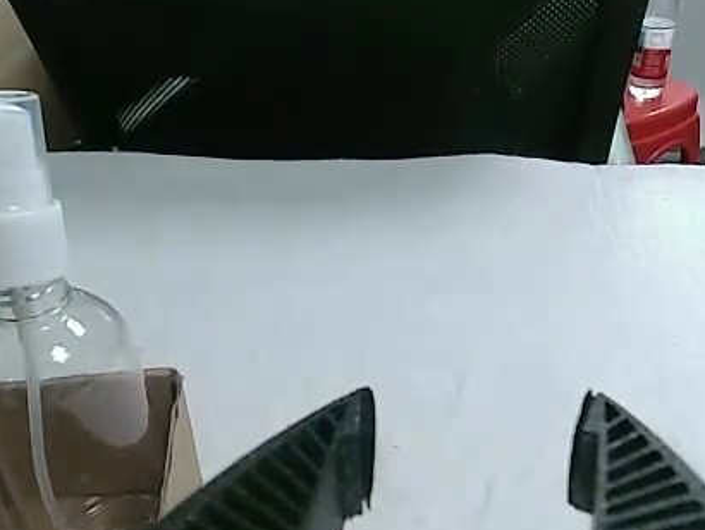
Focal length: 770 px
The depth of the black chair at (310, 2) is 53 cm.
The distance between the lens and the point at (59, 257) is 19 cm.
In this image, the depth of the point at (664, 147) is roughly 130 cm.
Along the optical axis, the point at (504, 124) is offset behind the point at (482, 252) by 20 cm.
